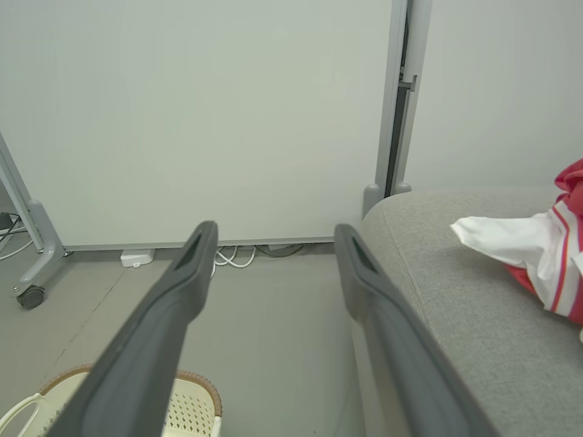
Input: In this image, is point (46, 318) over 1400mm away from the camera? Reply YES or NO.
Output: NO.
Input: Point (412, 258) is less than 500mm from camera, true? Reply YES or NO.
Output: YES.
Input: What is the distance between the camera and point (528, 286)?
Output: 266mm.
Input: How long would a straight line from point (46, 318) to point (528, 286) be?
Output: 991mm.
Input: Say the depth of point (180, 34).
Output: 599mm.
